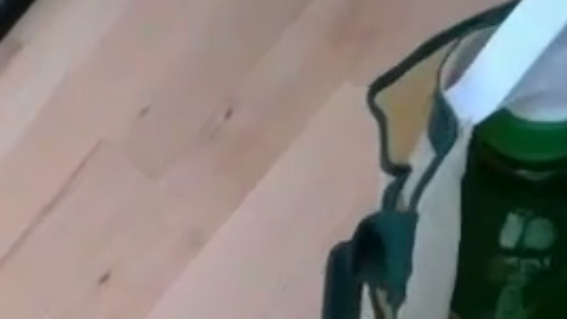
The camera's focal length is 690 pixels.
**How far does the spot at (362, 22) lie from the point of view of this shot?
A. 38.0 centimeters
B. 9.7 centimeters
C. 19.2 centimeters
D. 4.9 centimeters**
A

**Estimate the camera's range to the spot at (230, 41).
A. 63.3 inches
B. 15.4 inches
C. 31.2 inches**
B

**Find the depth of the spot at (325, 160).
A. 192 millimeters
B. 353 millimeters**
B

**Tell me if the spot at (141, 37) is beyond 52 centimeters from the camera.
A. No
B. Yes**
A

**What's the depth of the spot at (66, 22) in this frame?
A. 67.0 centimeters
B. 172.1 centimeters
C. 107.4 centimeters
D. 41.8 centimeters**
D

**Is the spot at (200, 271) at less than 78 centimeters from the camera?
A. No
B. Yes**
B

